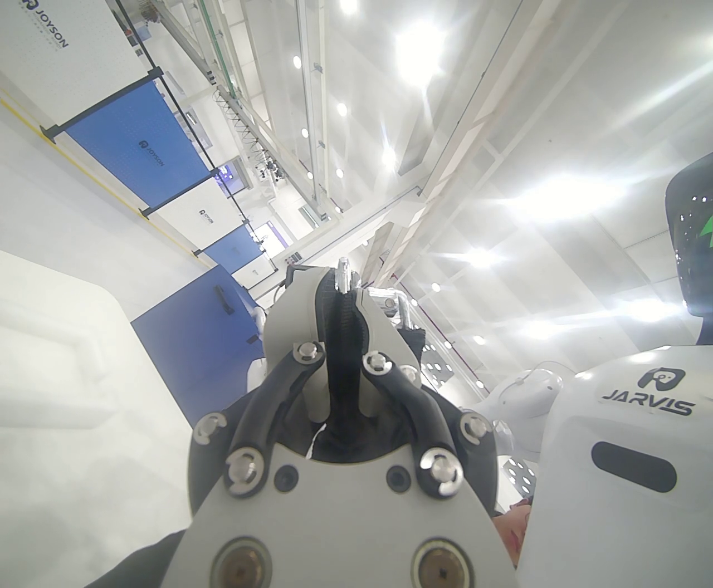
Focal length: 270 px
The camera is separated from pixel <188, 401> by 1.0 m.
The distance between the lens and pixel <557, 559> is 0.2 m.
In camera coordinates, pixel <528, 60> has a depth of 2.5 m.
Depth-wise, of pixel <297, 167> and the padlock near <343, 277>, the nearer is the padlock near <343, 277>.
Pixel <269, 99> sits 6.1 m from the camera.
